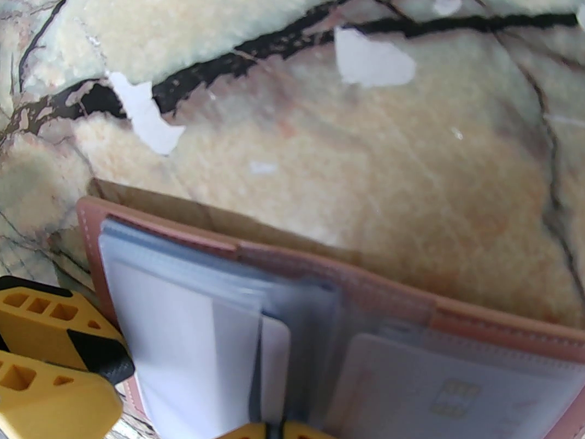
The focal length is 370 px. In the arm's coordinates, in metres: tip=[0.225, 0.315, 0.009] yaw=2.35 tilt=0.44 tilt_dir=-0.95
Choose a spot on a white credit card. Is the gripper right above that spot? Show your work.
White credit card: at (276, 358)
Going straight down, the gripper lands at: (284, 407)
Gap right in the image ≈ -0.002 m
Gap up in the image ≈ 0.019 m
Image right, in the arm's axes = (cos(yaw), sin(yaw)) = (cos(2.35), sin(2.35)) = (-0.703, 0.711)
Image up, in the arm's axes = (-sin(yaw), cos(yaw)) = (-0.711, -0.703)
Move = gap right × image right + gap up × image up = -0.002 × (-0.703, 0.711) + 0.019 × (-0.711, -0.703) = (-0.012, -0.015) m
Goal = tip + move = (0.225, 0.315) + (-0.012, -0.015) = (0.213, 0.300) m
Distance to move = √((-0.012)² + (-0.015)²) = 0.019 m
Lined up (within 0.02 m)? 0.019 < 0.02, so yes
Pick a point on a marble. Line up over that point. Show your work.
Marble: at (376, 63)
Going straight down, the gripper lands at: (284, 407)
Gap right in the image ≈ 0.014 m
Gap up in the image ≈ 0.084 m
Image right, in the arm's axes = (cos(yaw), sin(yaw)) = (cos(2.35), sin(2.35)) = (-0.703, 0.711)
Image up, in the arm's axes = (-sin(yaw), cos(yaw)) = (-0.711, -0.703)
Move = gap right × image right + gap up × image up = 0.014 × (-0.703, 0.711) + 0.084 × (-0.711, -0.703) = (-0.070, -0.049) m
Goal = tip + move = (0.225, 0.315) + (-0.070, -0.049) = (0.155, 0.266) m
Distance to move = √((-0.070)² + (-0.049)²) = 0.085 m
Lined up already (within 0.02 m)? 0.085 ≥ 0.02, so no
